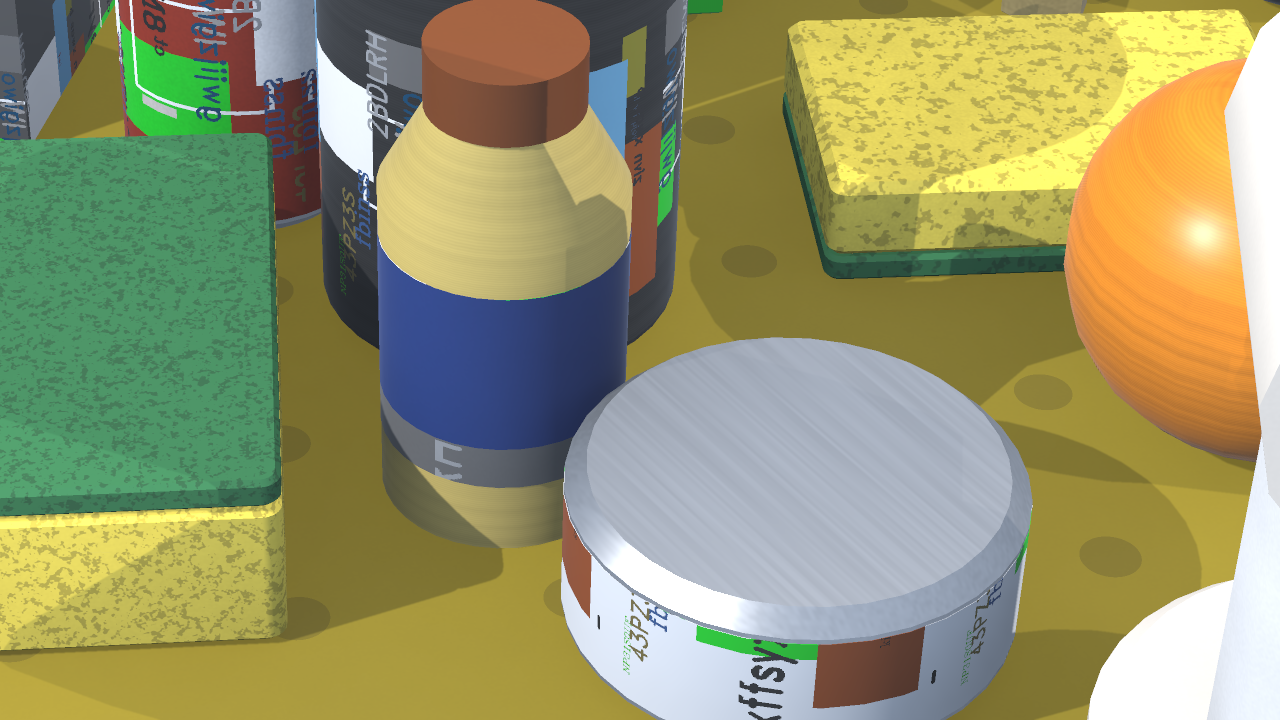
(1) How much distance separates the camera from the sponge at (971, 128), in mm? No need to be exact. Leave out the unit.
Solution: 688
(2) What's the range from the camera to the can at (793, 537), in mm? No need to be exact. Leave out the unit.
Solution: 561
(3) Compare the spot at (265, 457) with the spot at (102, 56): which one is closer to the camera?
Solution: spot at (265, 457)
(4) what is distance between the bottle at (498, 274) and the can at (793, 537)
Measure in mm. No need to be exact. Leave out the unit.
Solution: 71
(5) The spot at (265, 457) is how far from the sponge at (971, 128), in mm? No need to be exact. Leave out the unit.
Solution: 195
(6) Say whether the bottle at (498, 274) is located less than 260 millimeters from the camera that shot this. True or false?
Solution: false
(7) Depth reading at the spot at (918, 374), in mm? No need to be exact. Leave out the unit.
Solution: 600
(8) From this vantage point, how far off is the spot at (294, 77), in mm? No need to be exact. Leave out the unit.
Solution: 666
